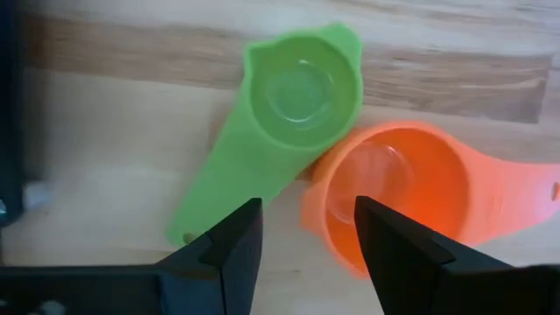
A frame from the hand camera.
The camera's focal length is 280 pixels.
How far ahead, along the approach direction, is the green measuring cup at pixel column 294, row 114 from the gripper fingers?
About 53 mm.
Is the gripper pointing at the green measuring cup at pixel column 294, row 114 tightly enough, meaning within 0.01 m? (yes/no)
No.
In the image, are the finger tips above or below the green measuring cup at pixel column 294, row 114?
Below.
